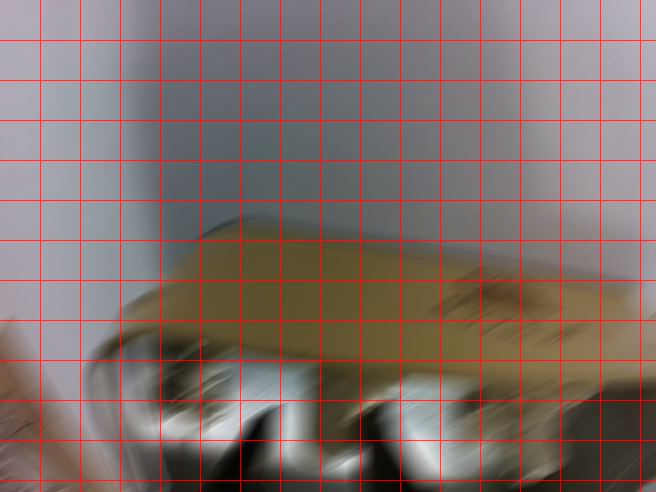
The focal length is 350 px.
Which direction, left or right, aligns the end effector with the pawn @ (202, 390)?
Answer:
Left
